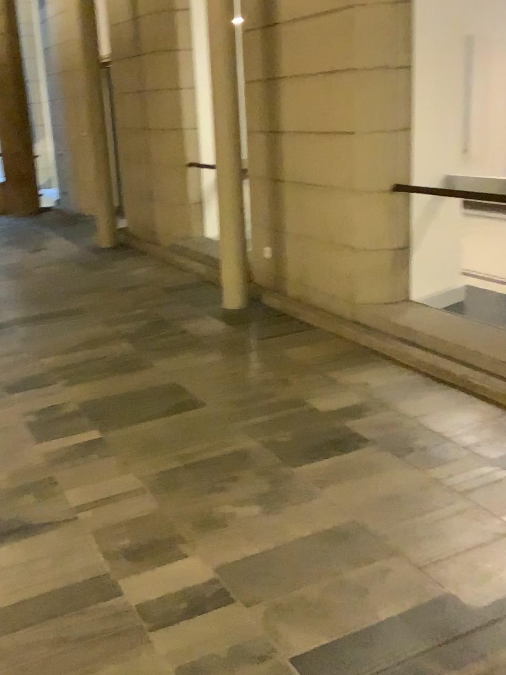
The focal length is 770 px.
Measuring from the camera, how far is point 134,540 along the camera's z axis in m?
2.83

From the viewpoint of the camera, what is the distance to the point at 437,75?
16.2 ft

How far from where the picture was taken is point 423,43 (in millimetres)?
4803

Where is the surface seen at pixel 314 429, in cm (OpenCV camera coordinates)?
(29, 44, 370)

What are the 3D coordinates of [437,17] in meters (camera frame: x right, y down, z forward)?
(1.20, -2.07, 4.89)

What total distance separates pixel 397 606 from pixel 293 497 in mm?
744

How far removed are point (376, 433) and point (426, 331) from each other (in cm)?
127

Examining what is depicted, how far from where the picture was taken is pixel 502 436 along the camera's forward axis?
3.56m

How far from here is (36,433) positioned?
12.3ft

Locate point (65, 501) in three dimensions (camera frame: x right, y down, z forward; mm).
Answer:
(-757, 660, 3116)

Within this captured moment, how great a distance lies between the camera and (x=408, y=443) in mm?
3516

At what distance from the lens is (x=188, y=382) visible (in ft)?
14.2

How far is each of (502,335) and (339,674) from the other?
2.88 meters

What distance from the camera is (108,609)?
246 cm

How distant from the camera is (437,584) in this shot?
2.53 metres

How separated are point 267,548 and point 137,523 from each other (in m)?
0.52
